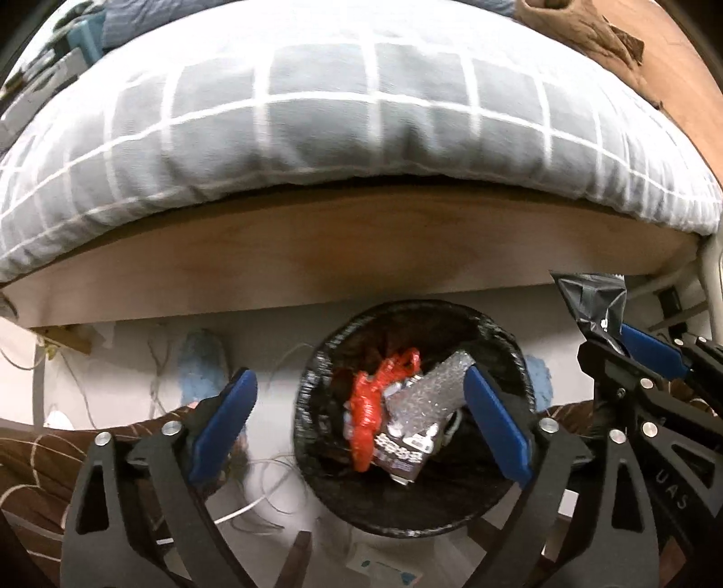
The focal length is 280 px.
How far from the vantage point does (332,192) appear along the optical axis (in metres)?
0.164

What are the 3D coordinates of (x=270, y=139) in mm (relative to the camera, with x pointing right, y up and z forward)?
(-37, 67, 100)

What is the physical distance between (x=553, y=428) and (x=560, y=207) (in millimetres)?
192

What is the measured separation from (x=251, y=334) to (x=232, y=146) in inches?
19.63

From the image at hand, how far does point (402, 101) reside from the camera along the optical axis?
0.323ft

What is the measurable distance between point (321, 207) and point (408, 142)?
0.076 m

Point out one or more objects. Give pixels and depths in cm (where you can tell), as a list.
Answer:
- bin (316,376): 28.0 cm
- silver packet (425,407)

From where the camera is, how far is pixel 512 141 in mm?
109

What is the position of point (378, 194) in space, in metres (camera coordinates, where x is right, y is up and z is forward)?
(0.012, 0.064, 0.165)

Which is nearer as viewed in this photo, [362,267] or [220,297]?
[362,267]

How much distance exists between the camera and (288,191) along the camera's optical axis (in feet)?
0.526

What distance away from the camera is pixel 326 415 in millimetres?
282

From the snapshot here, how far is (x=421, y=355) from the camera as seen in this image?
400 millimetres

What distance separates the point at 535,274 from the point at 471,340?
11.9cm

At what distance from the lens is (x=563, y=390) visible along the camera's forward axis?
1.675ft

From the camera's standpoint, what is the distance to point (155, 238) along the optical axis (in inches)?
6.41

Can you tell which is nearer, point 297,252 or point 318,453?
point 297,252
